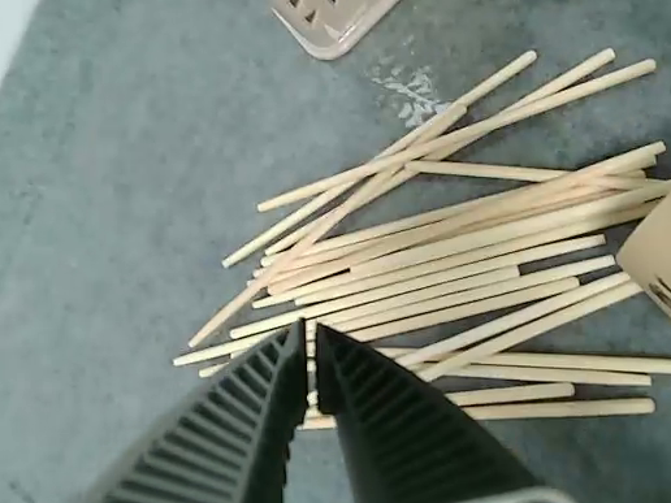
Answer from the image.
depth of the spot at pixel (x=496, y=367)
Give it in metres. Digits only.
0.259

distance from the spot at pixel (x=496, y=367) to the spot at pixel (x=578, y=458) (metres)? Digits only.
0.048

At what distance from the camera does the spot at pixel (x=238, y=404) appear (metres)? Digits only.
0.103

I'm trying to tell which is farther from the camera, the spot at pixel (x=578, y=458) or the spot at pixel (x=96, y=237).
spot at pixel (x=96, y=237)

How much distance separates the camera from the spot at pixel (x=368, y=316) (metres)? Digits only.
0.288

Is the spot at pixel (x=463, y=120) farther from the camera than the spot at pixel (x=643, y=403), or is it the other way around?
spot at pixel (x=463, y=120)

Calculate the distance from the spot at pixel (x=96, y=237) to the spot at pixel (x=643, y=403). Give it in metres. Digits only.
0.326

